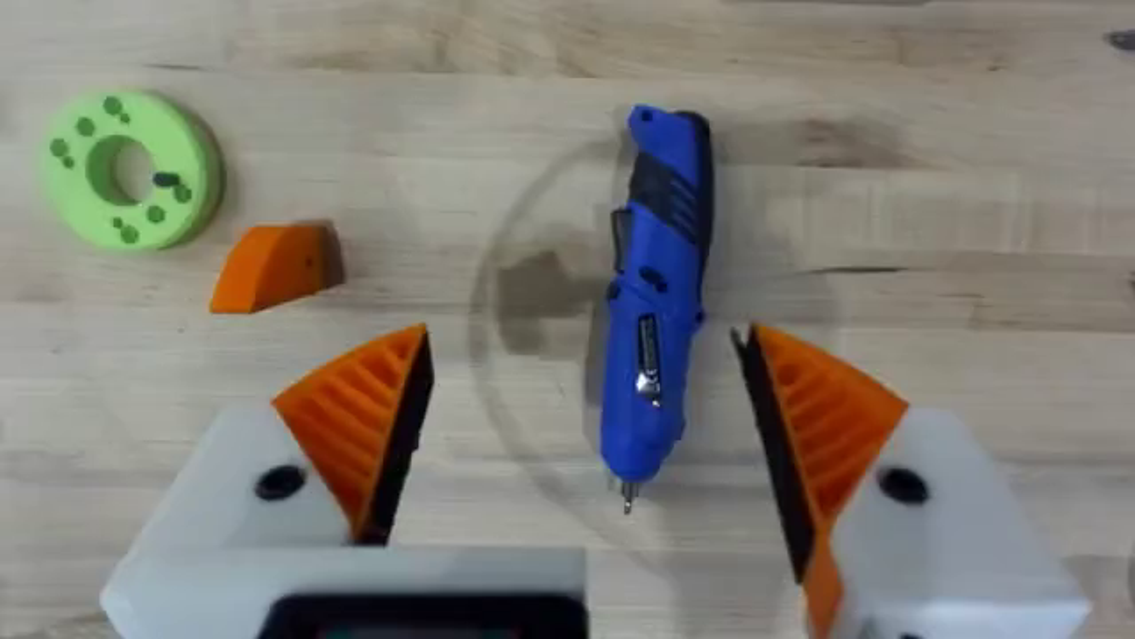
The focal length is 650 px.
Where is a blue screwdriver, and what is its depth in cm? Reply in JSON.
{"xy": [664, 220], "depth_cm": 34.0}
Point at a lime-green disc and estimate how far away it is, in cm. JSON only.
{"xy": [116, 118], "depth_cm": 34.9}
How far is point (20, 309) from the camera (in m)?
0.385
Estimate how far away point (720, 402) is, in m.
0.391
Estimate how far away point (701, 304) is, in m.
0.383
